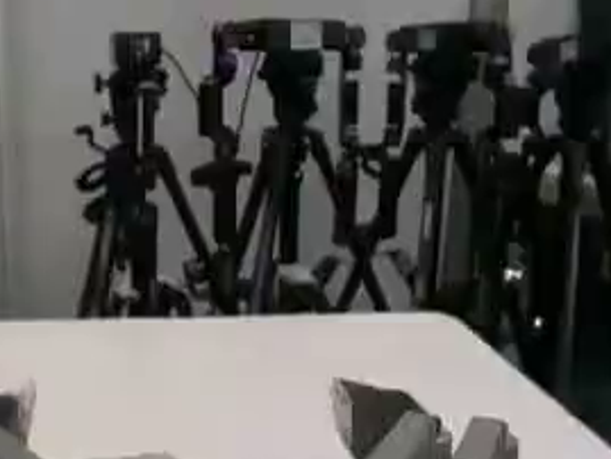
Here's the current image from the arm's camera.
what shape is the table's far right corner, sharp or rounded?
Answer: Slightly rounded
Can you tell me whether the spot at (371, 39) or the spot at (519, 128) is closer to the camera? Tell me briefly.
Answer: the spot at (519, 128)
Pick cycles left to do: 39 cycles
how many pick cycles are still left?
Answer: There are 39 cycles left to do.
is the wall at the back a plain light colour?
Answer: Yes, the back wall is plain and light grey.
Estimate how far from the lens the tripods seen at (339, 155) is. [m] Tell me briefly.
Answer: It's 1.41 meters away.
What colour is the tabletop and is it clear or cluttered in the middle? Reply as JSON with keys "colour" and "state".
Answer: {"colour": "white", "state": "clear"}
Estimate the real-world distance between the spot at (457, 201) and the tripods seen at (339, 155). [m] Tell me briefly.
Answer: I get 0.22 meters.
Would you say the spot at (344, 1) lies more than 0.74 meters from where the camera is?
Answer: yes
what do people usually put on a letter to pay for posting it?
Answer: A postage stamp
